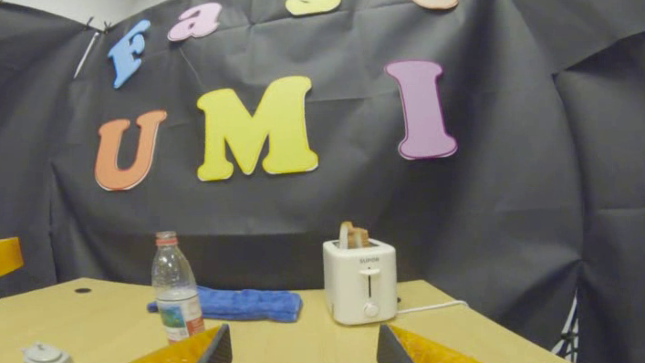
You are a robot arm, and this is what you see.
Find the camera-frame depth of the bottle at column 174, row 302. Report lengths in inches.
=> 13.1 inches
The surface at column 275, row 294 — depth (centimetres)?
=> 68.6 centimetres
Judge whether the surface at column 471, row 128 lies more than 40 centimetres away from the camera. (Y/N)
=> Y
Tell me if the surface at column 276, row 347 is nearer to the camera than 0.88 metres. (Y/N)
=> Y
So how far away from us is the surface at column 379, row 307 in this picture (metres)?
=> 0.501 metres
